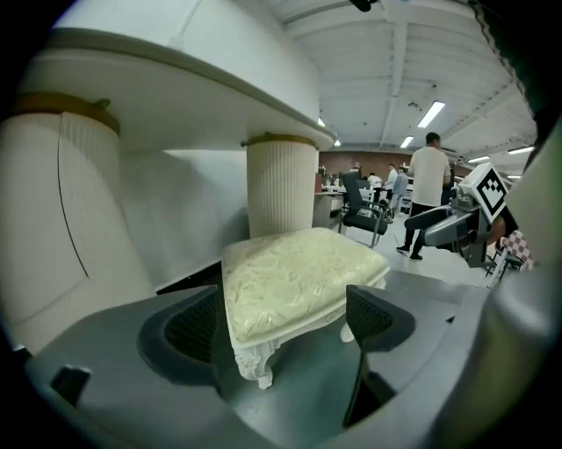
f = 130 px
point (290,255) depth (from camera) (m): 0.269
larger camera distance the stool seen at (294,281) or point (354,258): point (354,258)
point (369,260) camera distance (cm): 24.6
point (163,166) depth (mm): 436
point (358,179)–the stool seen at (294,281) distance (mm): 3960
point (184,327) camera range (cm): 6.1
